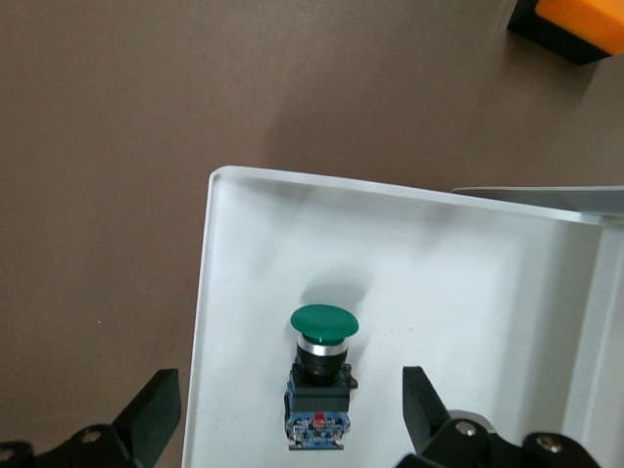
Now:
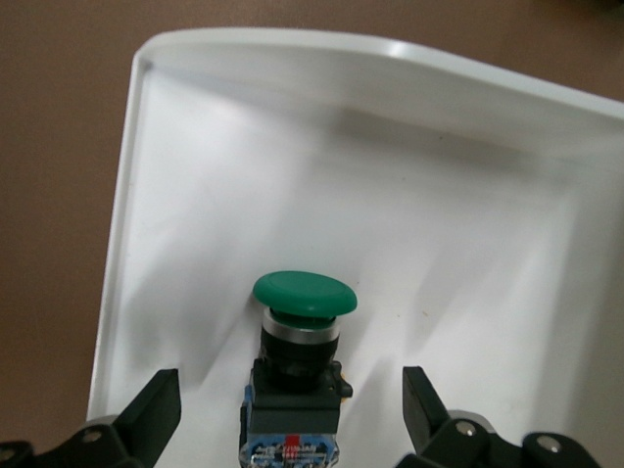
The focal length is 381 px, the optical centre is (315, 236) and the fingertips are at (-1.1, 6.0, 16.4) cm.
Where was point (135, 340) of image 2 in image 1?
[215, 352]
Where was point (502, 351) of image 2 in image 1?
[469, 354]
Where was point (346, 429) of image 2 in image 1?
[355, 408]
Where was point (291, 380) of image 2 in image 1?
[317, 378]
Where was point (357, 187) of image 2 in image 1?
[359, 246]
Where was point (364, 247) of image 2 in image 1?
[366, 285]
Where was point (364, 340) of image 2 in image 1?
[368, 348]
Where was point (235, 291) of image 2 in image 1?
[279, 319]
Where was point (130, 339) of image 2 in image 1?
[212, 351]
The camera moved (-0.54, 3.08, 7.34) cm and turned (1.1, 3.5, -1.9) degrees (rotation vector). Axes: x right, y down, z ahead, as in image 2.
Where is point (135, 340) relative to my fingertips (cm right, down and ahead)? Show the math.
In image 1: (215, 352)
Lens distortion: small
With the camera's turn undone = (215, 352) rotated by (-1.1, -3.5, 1.9) degrees = (185, 358)
Disparity in x = 185 - 135 = 50 px
Pixels from centre = 185 - 315 = -130 px
Depth = (focal length × move right - pixels from centre × move ahead) / disparity = (381 × (-0.54) - (-130) × 7.34) / 50 = (-205.74 - (-954.2)) / 50 = 748.46 / 50 = 15.0 cm
Right of the camera = (x - centre x) × depth / focal length = (135 - 315) × 15.0 / 381 = -7.1 cm
Down from the camera = (y - centre y) × depth / focal length = (340 - 236) × 15.0 / 381 = 4.1 cm
Offset = (right, down, depth) - fingertips = (-7.1, 4.1, 15.0) - (-1.1, 6.0, 16.4) = (-6.0, -1.9, -1.4) cm
Between the fingers? no
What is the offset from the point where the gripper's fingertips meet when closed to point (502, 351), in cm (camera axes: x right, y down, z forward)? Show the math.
In image 1: (469, 354)
Lens distortion: small
With the camera's turn undone = (469, 354) rotated by (-1.1, -3.5, 1.9) degrees = (439, 364)
Disparity in x = 439 - 502 = -63 px
Pixels from centre = 439 - 315 = 124 px
Depth = (focal length × move right - pixels from centre × move ahead) / disparity = (381 × (-0.54) - 124 × 7.34) / (-63) = (-205.74 - 910.16) / (-63) = -1115.9 / (-63) = 17.7 cm
Right of the camera = (x - centre x) × depth / focal length = (502 - 315) × 17.7 / 381 = 8.7 cm
Down from the camera = (y - centre y) × depth / focal length = (351 - 236) × 17.7 / 381 = 5.3 cm
Offset = (right, down, depth) - fingertips = (8.7, 5.3, 17.7) - (-1.1, 6.0, 16.4) = (9.8, -0.7, 1.3) cm
Between the fingers? no
